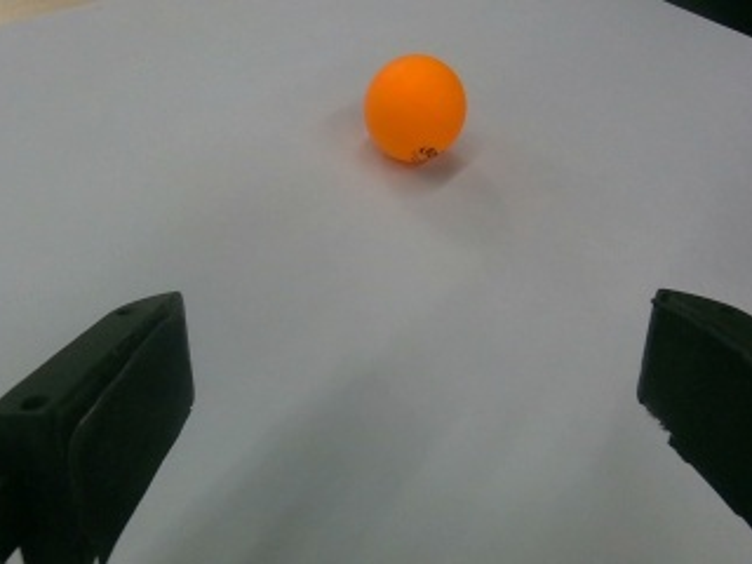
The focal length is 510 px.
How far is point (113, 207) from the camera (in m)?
0.181
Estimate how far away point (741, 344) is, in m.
0.063
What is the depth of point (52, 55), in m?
0.231
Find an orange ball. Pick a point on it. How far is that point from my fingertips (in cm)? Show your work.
Where the fingertips would meet: pixel (408, 316), depth ~ 11.4 cm
Orange ball: pixel (414, 99), depth ~ 18.6 cm
Forward = object depth - fingertip depth = 18.6 - 11.4 = 7.2 cm
Right of the fingertips ~ 0.9 cm
Down from the fingertips ~ -7.4 cm
Total distance = sqrt(forward**2 + right**2 + down**2) = sqrt(7.2**2 + 0.9**2 + (-7.4)**2) = 10.4 cm
